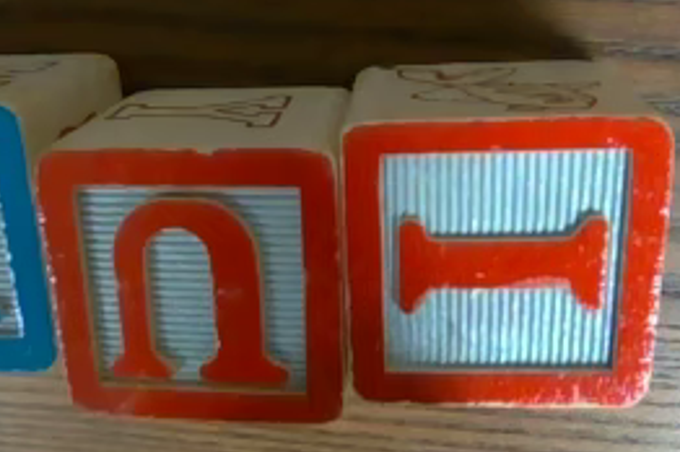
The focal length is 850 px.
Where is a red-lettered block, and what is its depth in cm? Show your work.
Position in the image: (504, 157)
Opposite edges: (346, 235), (665, 235)
Apparent span = 665 - 346 = 319 px
Actual span ~ 2.9 cm
Depth = focal length * actual span / apparent span = 850 * 2.9 / 319 = 7.7 cm
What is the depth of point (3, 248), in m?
0.087
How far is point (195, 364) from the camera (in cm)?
8.9
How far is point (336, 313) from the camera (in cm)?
8.4
